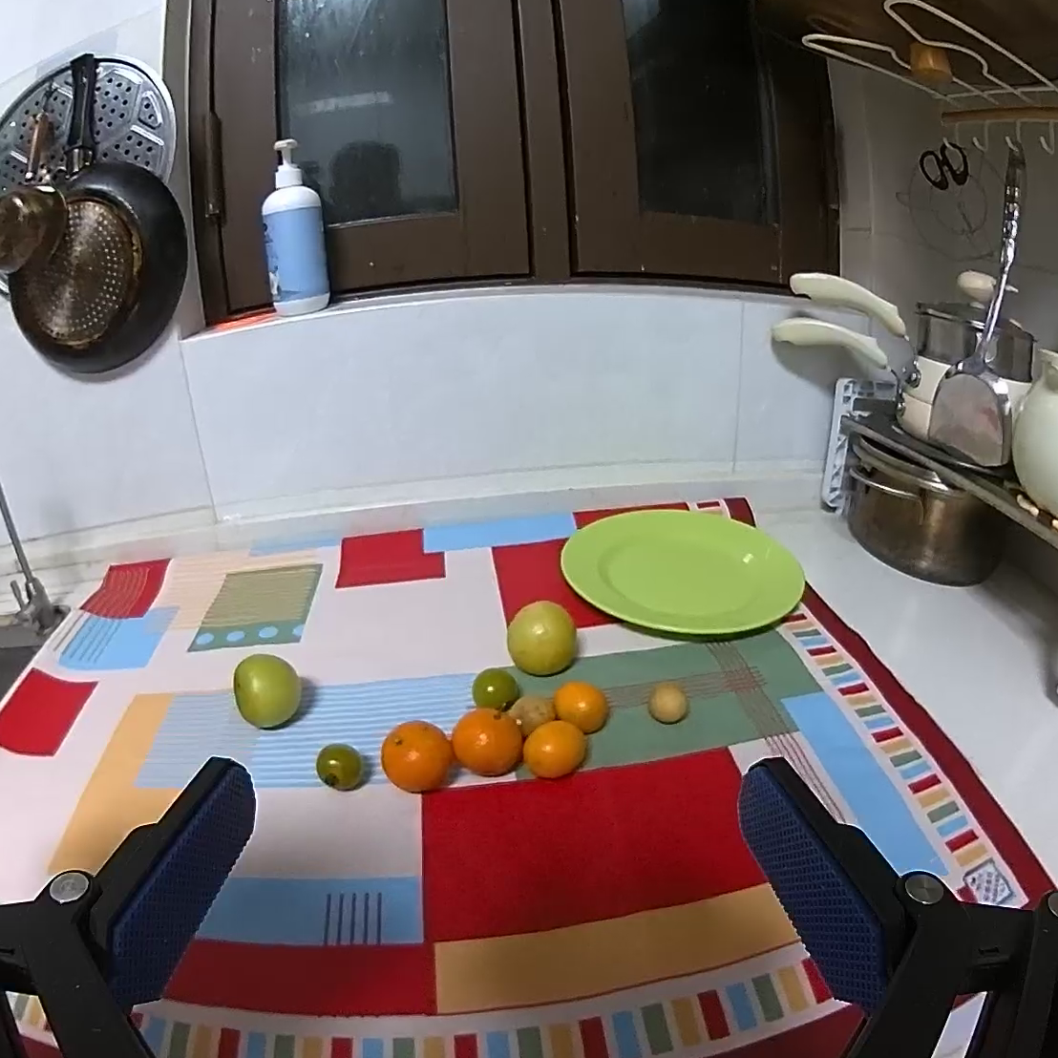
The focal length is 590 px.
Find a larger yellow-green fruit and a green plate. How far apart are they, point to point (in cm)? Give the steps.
Larger yellow-green fruit: at (544, 642), depth ≈ 39.4 cm
Green plate: at (682, 572), depth ≈ 52.2 cm
Difference across the image ≈ 14.6 cm
Depth difference = 52.2 − 39.4 = 12.8 cm
Distance = √(difference across the image² + depth difference²) = √(14.6² + 12.8²) = 19.4 cm
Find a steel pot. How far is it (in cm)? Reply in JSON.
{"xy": [910, 520], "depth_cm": 47.8}
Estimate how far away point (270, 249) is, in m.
0.477
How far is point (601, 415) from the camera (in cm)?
59.1
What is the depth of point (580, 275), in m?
0.576
